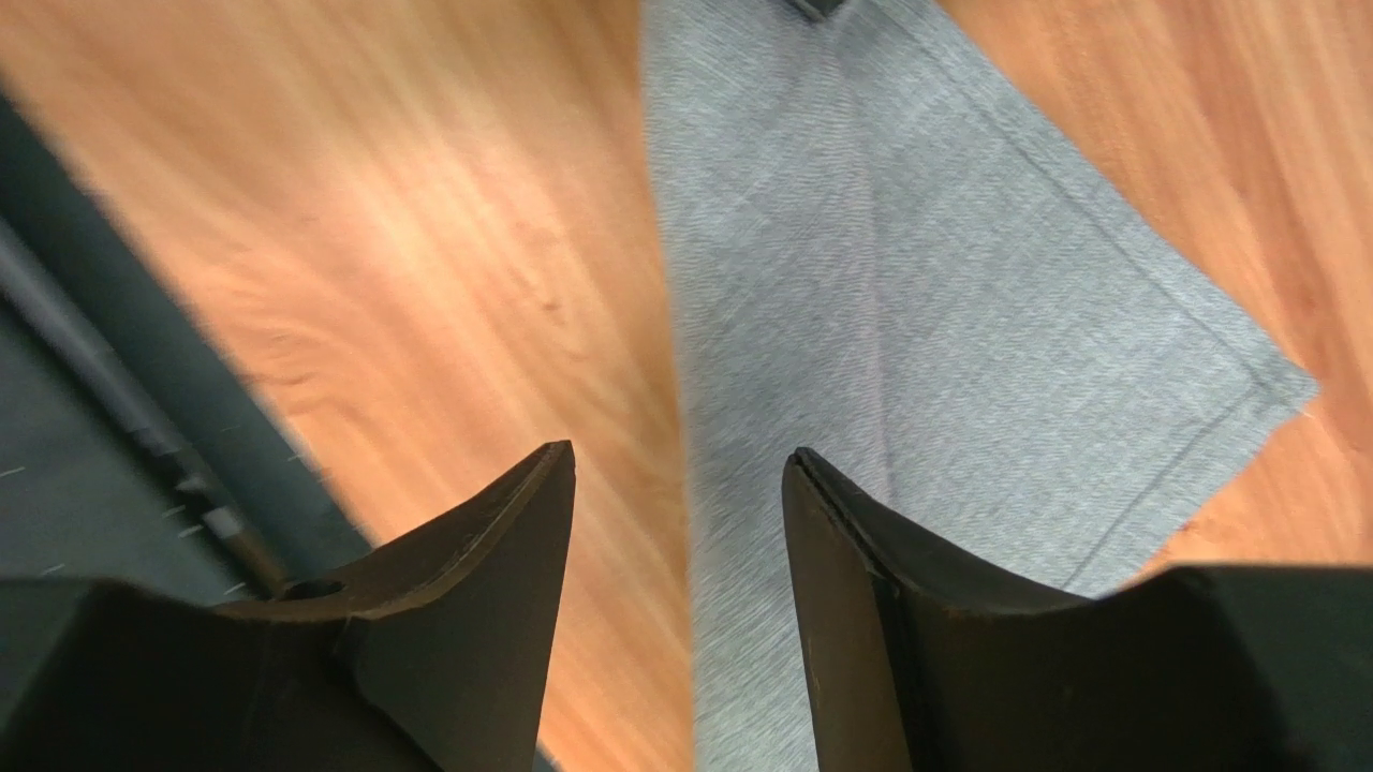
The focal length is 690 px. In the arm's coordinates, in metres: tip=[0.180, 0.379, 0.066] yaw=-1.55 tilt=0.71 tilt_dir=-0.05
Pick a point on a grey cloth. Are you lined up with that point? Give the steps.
Grey cloth: pixel (946, 323)
Going straight down, the gripper lands at: (667, 416)
Error right in the picture ≈ 0.079 m
Error up in the picture ≈ 0.025 m
Picture right, in the arm's axes = (cos(yaw), sin(yaw)) = (cos(-1.55), sin(-1.55)) = (0.021, -1.000)
Picture up, in the arm's axes = (-sin(yaw), cos(yaw)) = (1.000, 0.021)
Move = error right * picture right + error up * picture up = 0.079 * (0.021, -1.000) + 0.025 * (1.000, 0.021) = (0.027, -0.078) m
Target = tip + move = (0.180, 0.379) + (0.027, -0.078) = (0.207, 0.301) m
Distance to move = sqrt(0.027^2 + (-0.078)^2) = 0.083 m
Lined up (within 0.02 m)? 0.083 >= 0.02, so no
